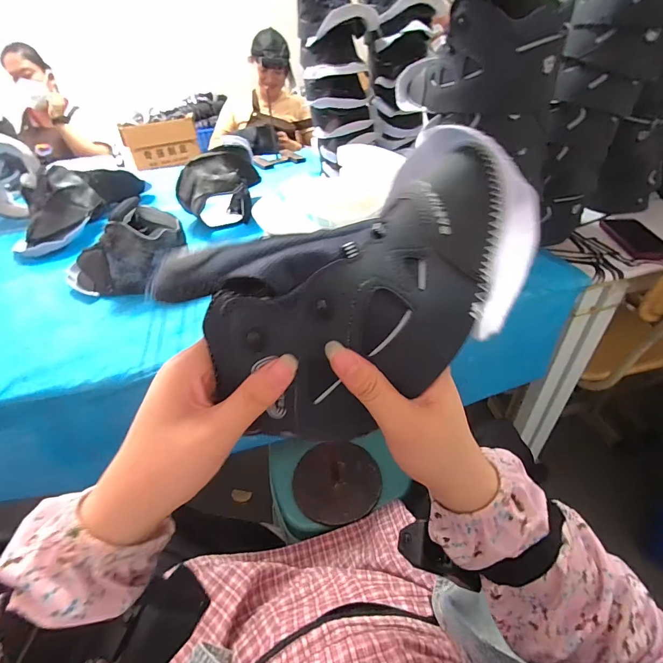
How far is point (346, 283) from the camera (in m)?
0.189
